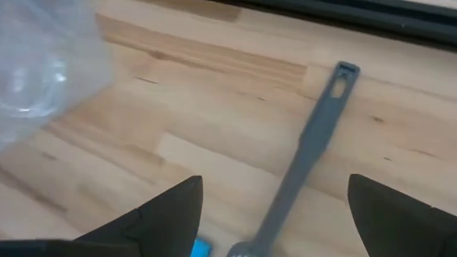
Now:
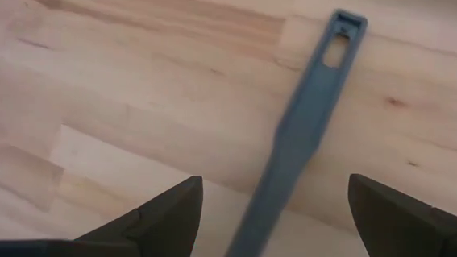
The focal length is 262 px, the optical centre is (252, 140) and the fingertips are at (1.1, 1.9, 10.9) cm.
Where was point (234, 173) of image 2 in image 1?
[272, 164]
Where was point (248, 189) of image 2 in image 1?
[281, 174]
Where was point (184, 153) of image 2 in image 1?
[240, 150]
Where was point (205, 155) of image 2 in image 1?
[253, 152]
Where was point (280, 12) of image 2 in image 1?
[304, 62]
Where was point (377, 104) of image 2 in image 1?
[365, 120]
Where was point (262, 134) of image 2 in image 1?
[290, 139]
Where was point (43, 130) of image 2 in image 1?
[152, 135]
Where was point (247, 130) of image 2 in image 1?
[281, 136]
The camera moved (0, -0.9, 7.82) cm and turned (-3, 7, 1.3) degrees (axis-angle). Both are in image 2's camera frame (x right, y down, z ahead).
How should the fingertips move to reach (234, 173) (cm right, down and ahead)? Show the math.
Same point in image 1: (272, 164)
Lens distortion: small
Without the rotation = (272, 164) rotated by (3, -7, -1.3) degrees = (240, 150)
Parallax in y = 150 - 173 = -23 px
Pixels from centre = 150 - 140 = 10 px
Depth = (focal length × move down - pixels from centre × move ahead) / parallax = (262 × (-0.9) - 10 × 7.82) / (-23) = (-235.8 - 78.2) / (-23) = -314 / (-23) = 13.7 cm
Right of the camera = (x - centre x) × depth / focal length = (234 - 252) × 13.7 / 262 = -0.9 cm
Down from the camera = (y - centre y) × depth / focal length = (173 - 140) × 13.7 / 262 = 1.7 cm
From the fingertips = (right, down, depth) - fingertips = (-0.9, 1.7, 13.7) - (1.1, 1.9, 10.9) = (-2.0, -0.2, 2.8) cm
Between the fingers? no
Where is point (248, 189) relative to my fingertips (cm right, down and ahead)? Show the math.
Same point in image 1: (281, 174)
Lens distortion: small
Without the rotation = (281, 174) rotated by (3, -7, -1.3) degrees = (249, 160)
Parallax in y = 160 - 189 = -29 px
Pixels from centre = 160 - 140 = 20 px
Depth = (focal length × move down - pixels from centre × move ahead) / parallax = (262 × (-0.9) - 20 × 7.82) / (-29) = (-235.8 - 156.4) / (-29) = -392.2 / (-29) = 13.5 cm
Right of the camera = (x - centre x) × depth / focal length = (248 - 252) × 13.5 / 262 = -0.2 cm
Down from the camera = (y - centre y) × depth / focal length = (189 - 140) × 13.5 / 262 = 2.5 cm
From the fingertips = (right, down, depth) - fingertips = (-0.2, 2.5, 13.5) - (1.1, 1.9, 10.9) = (-1.3, 0.6, 2.6) cm
Between the fingers? no
